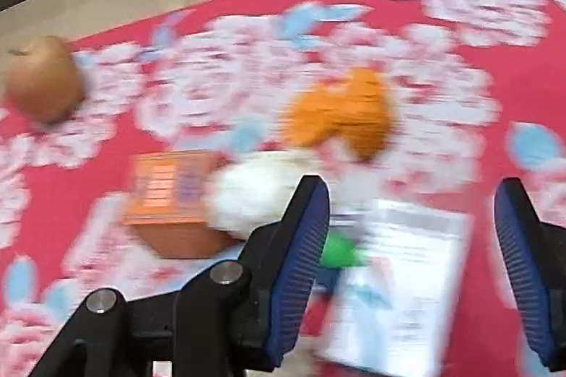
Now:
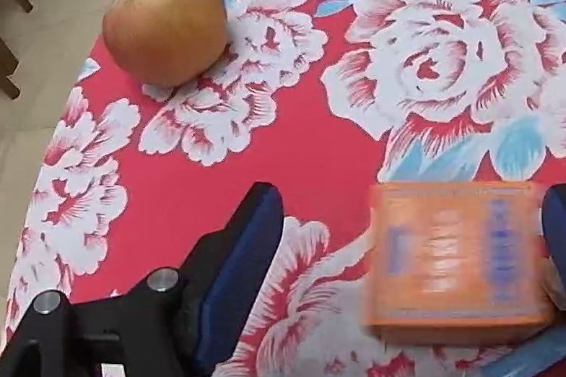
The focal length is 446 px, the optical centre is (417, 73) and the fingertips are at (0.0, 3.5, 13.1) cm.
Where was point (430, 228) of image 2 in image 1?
[155, 175]
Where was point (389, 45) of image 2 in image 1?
[177, 80]
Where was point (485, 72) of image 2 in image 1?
[232, 92]
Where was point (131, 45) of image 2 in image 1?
[21, 96]
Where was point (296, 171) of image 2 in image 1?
[120, 164]
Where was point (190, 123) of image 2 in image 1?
[61, 143]
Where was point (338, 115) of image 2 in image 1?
[144, 128]
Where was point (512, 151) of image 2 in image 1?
[237, 140]
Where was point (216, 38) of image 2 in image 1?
[73, 87]
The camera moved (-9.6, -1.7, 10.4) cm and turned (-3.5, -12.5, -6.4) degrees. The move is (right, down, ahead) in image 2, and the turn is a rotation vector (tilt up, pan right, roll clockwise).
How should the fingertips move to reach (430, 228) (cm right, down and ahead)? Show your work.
Match in image 1: (155, 175)
Lens distortion: too large to triangulate
Depth ≈ 11.9 cm
Right of the camera ≈ 0.4 cm
Down from the camera ≈ 4.3 cm
From the fingertips = (right, down, depth) - fingertips = (0.4, 4.3, 11.9) - (0.0, 3.5, 13.1) = (0.4, 0.8, -1.2) cm
Would closing now pinch that exact spot? yes
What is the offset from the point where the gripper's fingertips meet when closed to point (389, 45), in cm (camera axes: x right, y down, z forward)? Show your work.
Match in image 1: (177, 80)
Lens distortion: too large to triangulate
Depth ≈ 23.3 cm
Right of the camera = (x - centre x) × depth / focal length = (389 - 417) × 23.3 / 446 = -1.5 cm
Down from the camera = (y - centre y) × depth / focal length = (45 - 73) × 23.3 / 446 = -1.5 cm
From the fingertips = (right, down, depth) - fingertips = (-1.5, -1.5, 23.3) - (0.0, 3.5, 13.1) = (-1.5, -5.0, 10.2) cm
Would closing now pinch that exact spot? no
